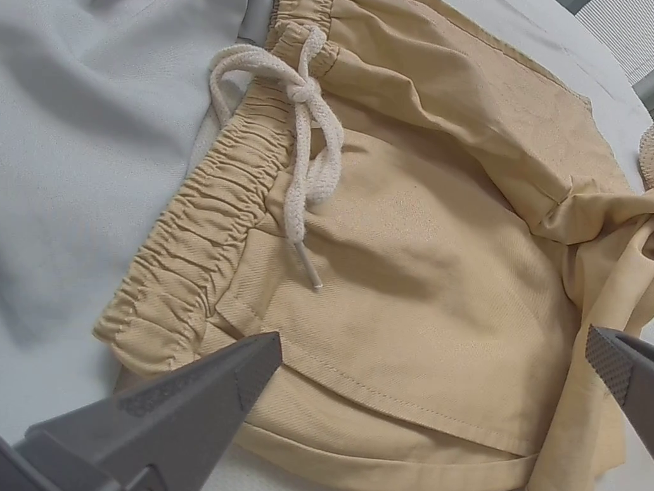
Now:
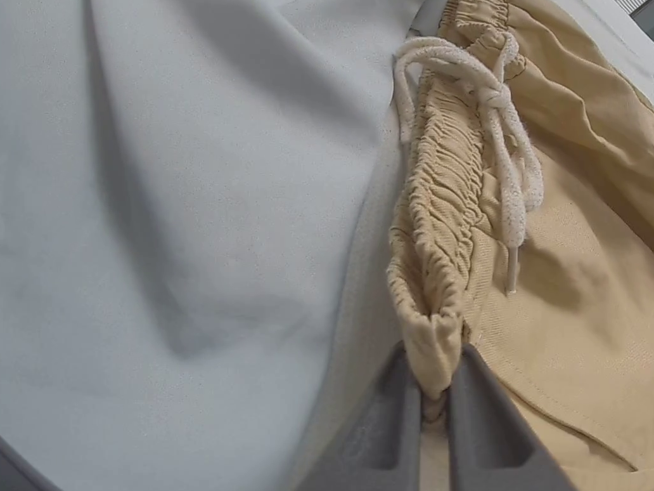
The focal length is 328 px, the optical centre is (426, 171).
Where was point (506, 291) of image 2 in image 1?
[311, 285]
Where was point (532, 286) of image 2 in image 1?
[356, 276]
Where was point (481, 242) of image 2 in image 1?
[257, 242]
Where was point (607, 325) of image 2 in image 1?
[469, 308]
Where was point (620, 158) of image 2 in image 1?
[466, 134]
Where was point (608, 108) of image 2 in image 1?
[446, 87]
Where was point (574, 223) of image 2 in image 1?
[417, 207]
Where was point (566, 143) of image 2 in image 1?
[409, 126]
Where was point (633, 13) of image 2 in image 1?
out of view
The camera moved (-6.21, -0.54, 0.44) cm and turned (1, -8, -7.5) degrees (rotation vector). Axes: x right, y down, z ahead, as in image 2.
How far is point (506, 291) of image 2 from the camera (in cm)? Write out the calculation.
In image 1: (311, 285)
Lens distortion: too large to triangulate
Depth: about 11.8 cm
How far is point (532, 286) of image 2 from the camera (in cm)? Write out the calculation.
In image 1: (356, 276)
Lens distortion: too large to triangulate
Depth: about 12.9 cm
